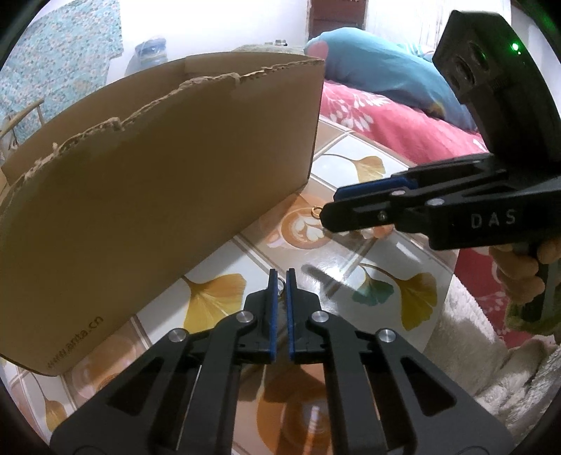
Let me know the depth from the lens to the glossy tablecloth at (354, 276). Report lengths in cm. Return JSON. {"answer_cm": 13.6}
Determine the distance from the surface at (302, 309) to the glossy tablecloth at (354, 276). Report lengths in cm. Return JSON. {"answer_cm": 6.3}
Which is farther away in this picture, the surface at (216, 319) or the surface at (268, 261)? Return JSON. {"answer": "surface at (268, 261)"}
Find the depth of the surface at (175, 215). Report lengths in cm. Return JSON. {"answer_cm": 10.0}
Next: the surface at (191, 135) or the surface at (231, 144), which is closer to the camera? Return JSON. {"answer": "surface at (191, 135)"}
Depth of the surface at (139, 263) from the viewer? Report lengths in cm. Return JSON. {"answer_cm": 9.5}
